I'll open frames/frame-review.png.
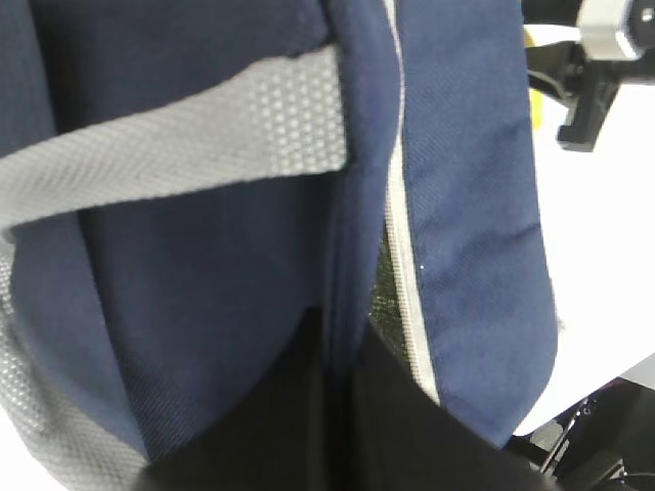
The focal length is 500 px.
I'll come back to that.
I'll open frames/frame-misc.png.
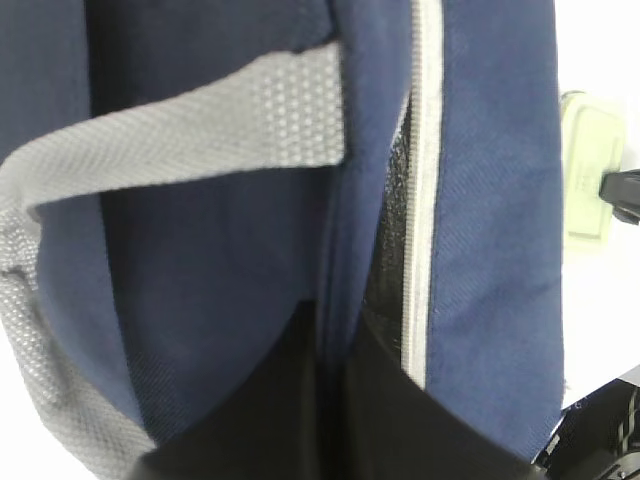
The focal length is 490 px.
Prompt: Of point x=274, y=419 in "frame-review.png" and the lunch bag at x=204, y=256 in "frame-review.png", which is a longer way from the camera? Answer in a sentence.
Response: Between the lunch bag at x=204, y=256 in "frame-review.png" and point x=274, y=419 in "frame-review.png", the one that lies farther from the camera is the lunch bag at x=204, y=256 in "frame-review.png".

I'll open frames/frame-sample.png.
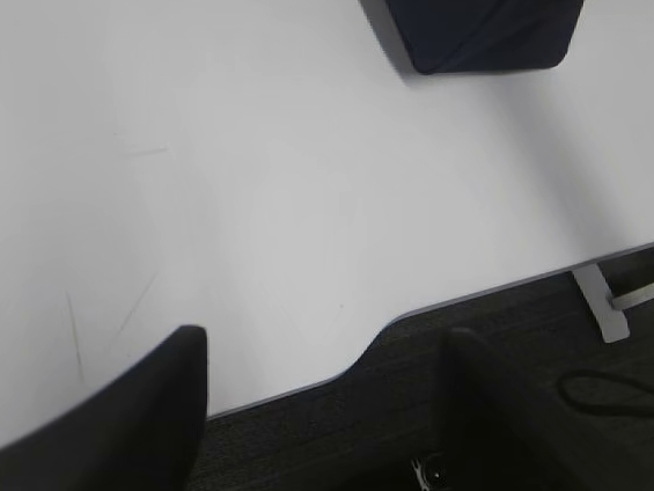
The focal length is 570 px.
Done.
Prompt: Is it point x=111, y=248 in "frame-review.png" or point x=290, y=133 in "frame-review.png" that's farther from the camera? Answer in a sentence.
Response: Of point x=111, y=248 in "frame-review.png" and point x=290, y=133 in "frame-review.png", the camera is farther from point x=111, y=248 in "frame-review.png".

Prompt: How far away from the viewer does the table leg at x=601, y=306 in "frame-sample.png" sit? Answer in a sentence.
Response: Relative to the camera, the table leg at x=601, y=306 in "frame-sample.png" sits at a depth of 1.250 meters.

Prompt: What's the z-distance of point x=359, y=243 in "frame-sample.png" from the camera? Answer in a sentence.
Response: From the look of it, point x=359, y=243 in "frame-sample.png" is 0.378 meters from the camera.

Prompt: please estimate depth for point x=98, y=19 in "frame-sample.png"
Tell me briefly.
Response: The depth at point x=98, y=19 in "frame-sample.png" is 0.432 meters.

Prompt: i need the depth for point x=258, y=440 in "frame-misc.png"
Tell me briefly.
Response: Measured from the camera, point x=258, y=440 in "frame-misc.png" is 0.062 meters away.

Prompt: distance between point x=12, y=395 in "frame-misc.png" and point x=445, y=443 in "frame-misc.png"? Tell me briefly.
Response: From point x=12, y=395 in "frame-misc.png" to point x=445, y=443 in "frame-misc.png" it is 0.278 meters.

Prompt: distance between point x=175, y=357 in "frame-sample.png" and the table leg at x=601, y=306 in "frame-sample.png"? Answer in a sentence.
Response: The 3D distance between point x=175, y=357 in "frame-sample.png" and the table leg at x=601, y=306 in "frame-sample.png" comes to 1.311 meters.

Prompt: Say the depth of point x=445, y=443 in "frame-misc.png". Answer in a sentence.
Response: In camera coordinates, point x=445, y=443 in "frame-misc.png" has a depth of 0.063 meters.

